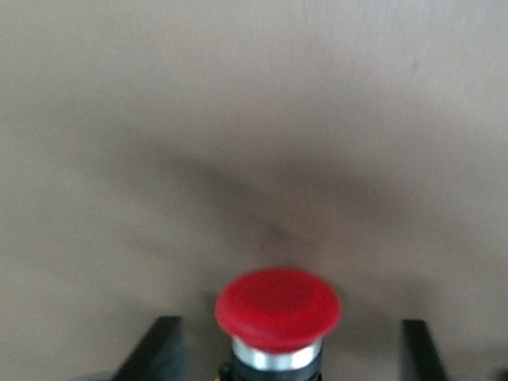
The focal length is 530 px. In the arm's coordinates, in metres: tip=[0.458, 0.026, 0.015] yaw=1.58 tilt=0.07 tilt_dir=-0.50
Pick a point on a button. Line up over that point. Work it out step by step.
Button: at (279, 307)
Going straight down, the gripper lands at: (295, 345)
Gap right in the picture ≈ -0.004 m
Gap up in the picture ≈ 0.014 m
Picture right, in the arm's axes = (cos(yaw), sin(yaw)) = (cos(1.58), sin(1.58)) = (-0.009, 1.000)
Picture up, in the arm's axes = (-sin(yaw), cos(yaw)) = (-1.000, -0.009)
Move = gap right × picture right + gap up × picture up = -0.004 × (-0.009, 1.000) + 0.014 × (-1.000, -0.009) = (-0.014, -0.004) m
Goal = tip + move = (0.458, 0.026) + (-0.014, -0.004) = (0.444, 0.022) m
Length of the move = √((-0.014)² + (-0.004)²) = 0.015 m
Lined up to begin with (within 0.02 m)? 0.015 < 0.02, so yes
